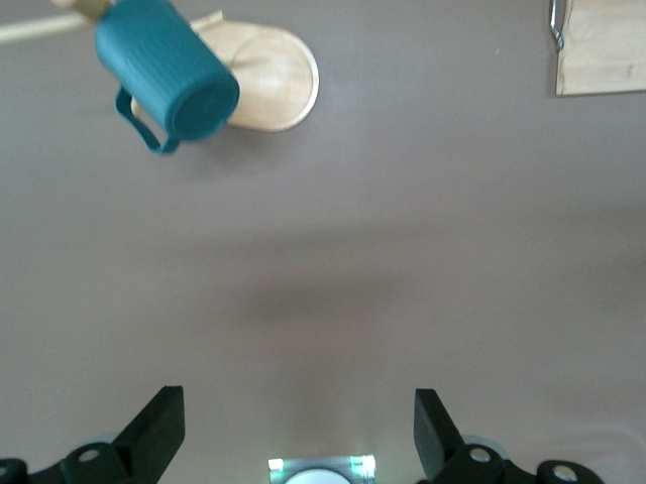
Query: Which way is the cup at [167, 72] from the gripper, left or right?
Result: left
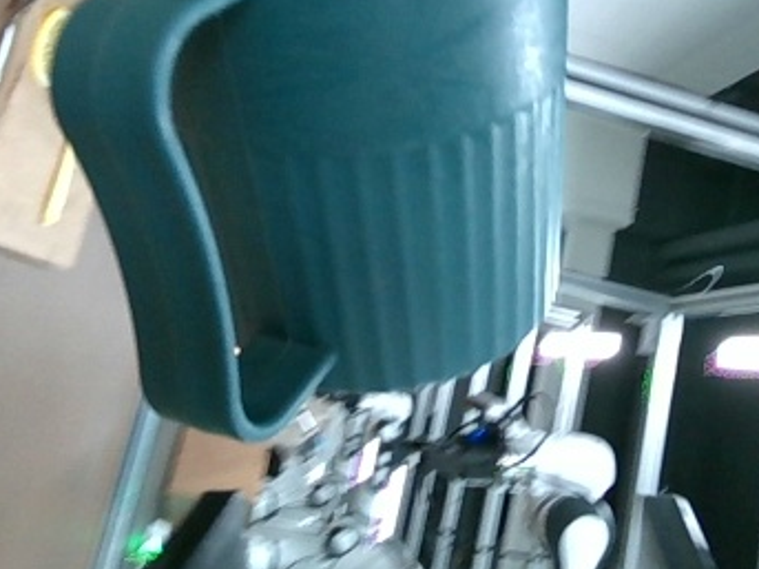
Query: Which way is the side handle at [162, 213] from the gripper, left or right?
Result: left
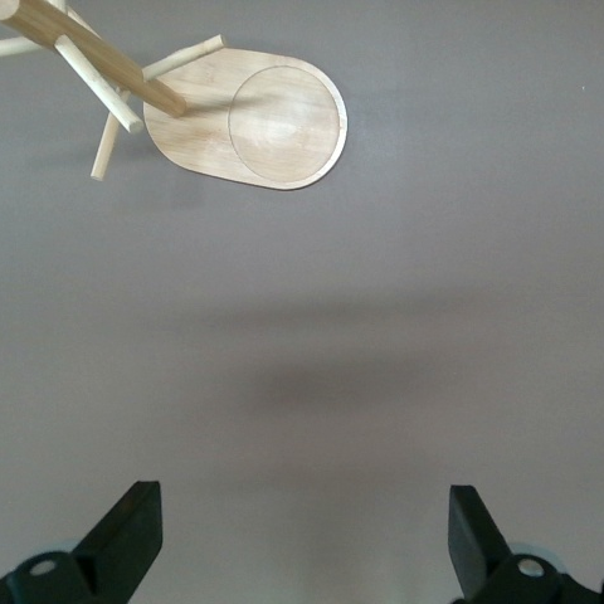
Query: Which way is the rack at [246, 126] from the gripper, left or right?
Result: left
